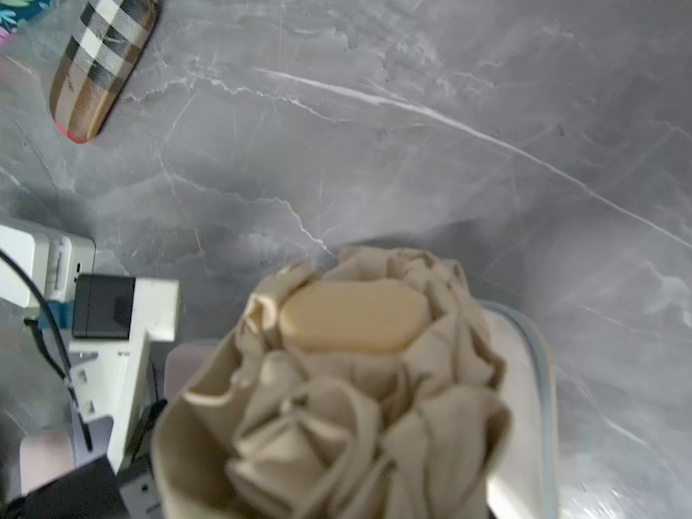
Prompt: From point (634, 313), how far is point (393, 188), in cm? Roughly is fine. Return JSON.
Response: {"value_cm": 16}

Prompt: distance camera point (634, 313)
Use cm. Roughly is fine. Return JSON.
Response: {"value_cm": 20}

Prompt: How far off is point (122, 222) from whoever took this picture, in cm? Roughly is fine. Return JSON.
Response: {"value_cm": 40}

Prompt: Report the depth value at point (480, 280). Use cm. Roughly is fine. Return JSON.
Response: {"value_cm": 24}

